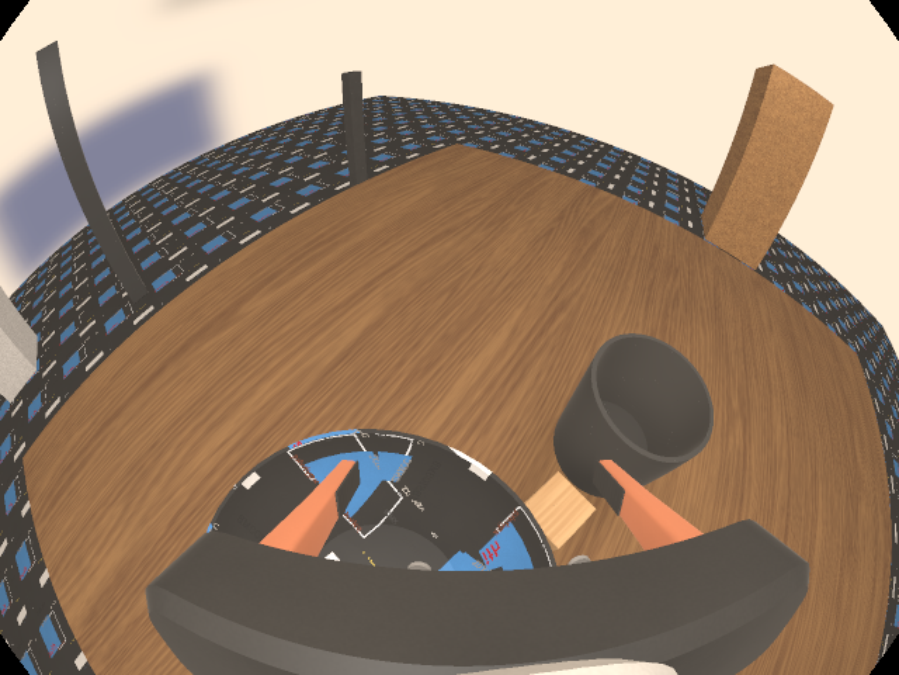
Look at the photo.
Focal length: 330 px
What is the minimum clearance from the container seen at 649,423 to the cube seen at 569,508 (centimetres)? ~1.6 cm
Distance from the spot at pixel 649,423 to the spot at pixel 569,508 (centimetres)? ~10.8 cm
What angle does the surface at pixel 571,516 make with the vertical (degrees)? ~90 deg
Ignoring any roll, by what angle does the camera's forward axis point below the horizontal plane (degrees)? ~49 deg
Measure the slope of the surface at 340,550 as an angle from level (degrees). ~0 deg
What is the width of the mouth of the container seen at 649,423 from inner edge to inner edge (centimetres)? ~8.2 cm
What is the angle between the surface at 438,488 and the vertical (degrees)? ~36 deg
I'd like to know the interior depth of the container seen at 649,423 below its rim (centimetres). ~7.4 cm
